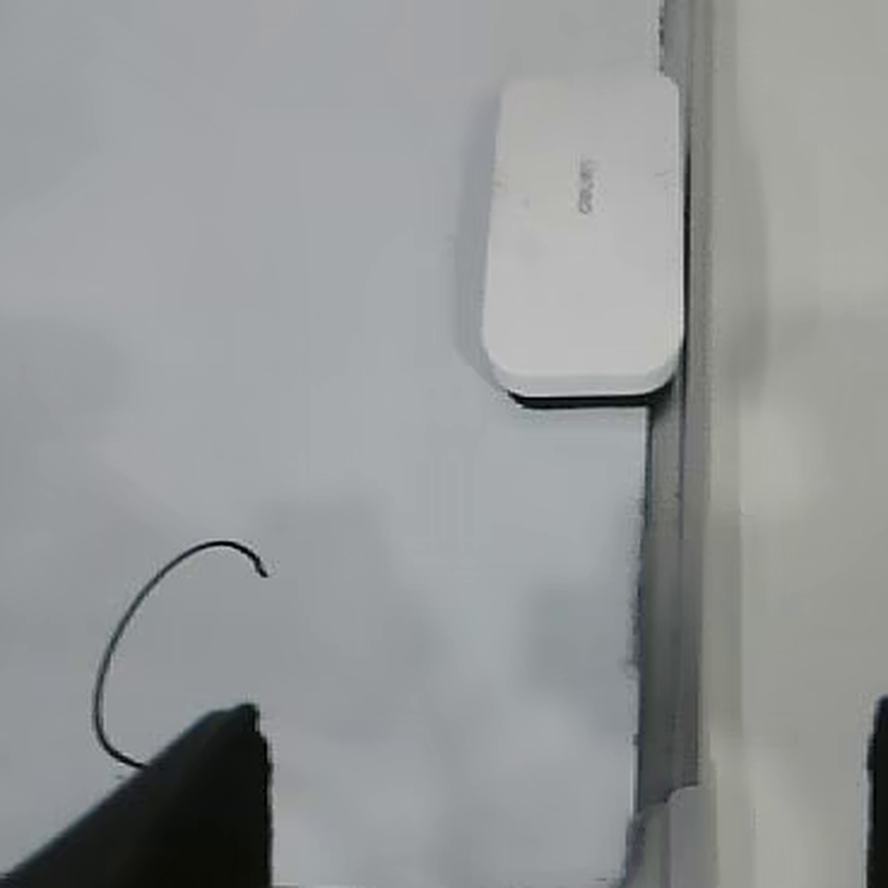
open gripper how much for the eraser?
0.060 meters
